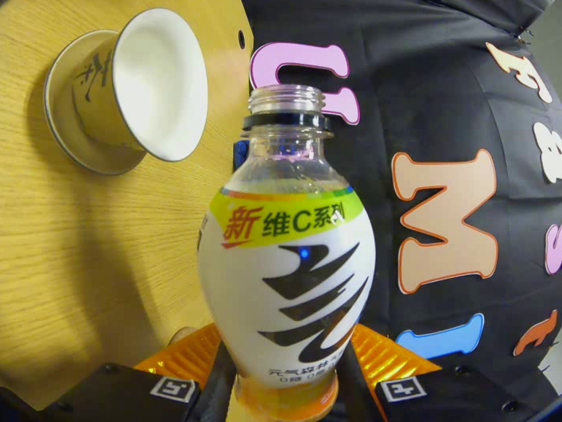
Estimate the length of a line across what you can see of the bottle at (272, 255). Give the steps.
True span ≈ 5.3 cm
Edge pixels: (197, 255), (374, 255)
Span in the image = 374 - 197 = 177 px
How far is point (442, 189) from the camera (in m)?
0.59
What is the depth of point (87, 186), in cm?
12.2
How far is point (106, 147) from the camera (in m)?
0.12
